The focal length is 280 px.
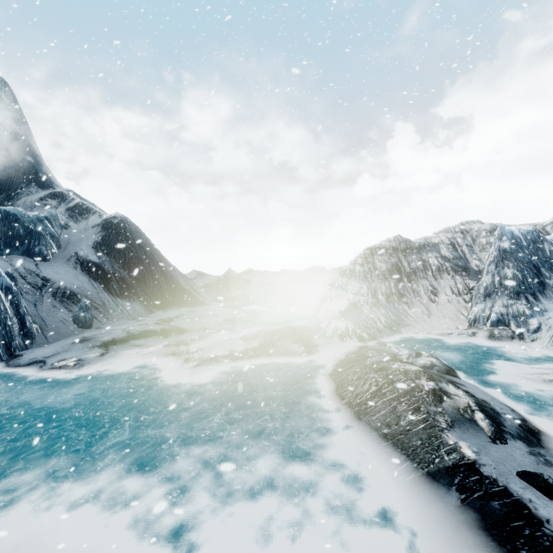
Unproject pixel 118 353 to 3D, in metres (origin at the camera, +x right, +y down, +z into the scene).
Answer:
(-7.85, 3.85, 13.76)

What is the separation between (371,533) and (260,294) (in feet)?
118

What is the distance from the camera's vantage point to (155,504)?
495 centimetres

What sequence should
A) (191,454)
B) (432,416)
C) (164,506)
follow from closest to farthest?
1. (164,506)
2. (432,416)
3. (191,454)

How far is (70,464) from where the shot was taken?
20.4 feet

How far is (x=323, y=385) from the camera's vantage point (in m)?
8.79

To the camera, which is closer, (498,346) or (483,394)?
(483,394)

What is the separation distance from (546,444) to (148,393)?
34.5ft

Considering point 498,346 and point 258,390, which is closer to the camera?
point 258,390

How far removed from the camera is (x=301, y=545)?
4023 millimetres

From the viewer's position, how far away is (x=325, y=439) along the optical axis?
249 inches

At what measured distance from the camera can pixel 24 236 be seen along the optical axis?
897 inches

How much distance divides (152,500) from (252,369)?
6028 millimetres

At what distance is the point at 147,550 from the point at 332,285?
1614 cm

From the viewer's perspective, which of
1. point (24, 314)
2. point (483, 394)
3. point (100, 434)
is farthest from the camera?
point (24, 314)

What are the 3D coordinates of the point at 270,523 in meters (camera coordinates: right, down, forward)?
(-0.09, 3.94, 4.41)

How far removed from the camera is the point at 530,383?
7883mm

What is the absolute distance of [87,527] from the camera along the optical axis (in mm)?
4500

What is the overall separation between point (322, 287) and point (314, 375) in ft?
101

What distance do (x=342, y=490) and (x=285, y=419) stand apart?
8.47ft

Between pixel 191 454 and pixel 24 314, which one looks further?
pixel 24 314

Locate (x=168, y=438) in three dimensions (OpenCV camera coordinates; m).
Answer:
(-2.68, 4.04, 6.89)

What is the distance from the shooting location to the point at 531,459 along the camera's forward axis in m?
4.76
